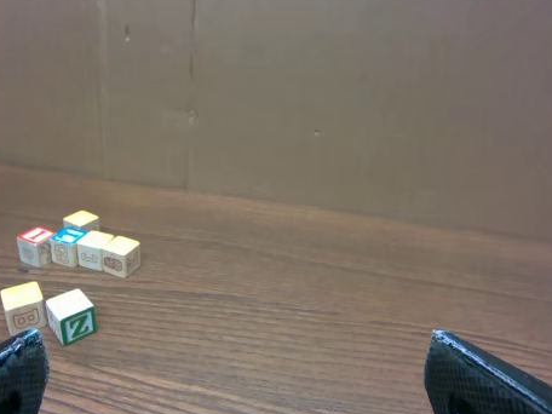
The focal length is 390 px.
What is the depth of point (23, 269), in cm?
41.9
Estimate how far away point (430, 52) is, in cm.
51.1
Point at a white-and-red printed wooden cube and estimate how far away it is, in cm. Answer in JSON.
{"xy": [34, 245], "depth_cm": 41.5}
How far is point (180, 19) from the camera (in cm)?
54.8
